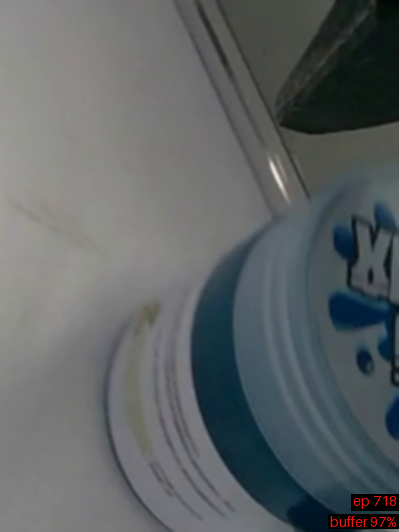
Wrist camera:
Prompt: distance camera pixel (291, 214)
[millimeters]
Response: 142

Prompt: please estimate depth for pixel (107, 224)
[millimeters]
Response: 190

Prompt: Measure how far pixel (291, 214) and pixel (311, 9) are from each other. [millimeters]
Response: 122

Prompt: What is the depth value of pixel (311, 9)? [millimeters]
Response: 241

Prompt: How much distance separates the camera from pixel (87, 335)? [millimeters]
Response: 175

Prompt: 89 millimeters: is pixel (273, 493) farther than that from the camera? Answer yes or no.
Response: Yes

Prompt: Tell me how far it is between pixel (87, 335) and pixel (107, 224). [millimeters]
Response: 30

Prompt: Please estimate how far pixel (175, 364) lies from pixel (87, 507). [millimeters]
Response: 39

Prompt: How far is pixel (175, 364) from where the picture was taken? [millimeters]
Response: 148

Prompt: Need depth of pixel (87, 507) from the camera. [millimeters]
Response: 160

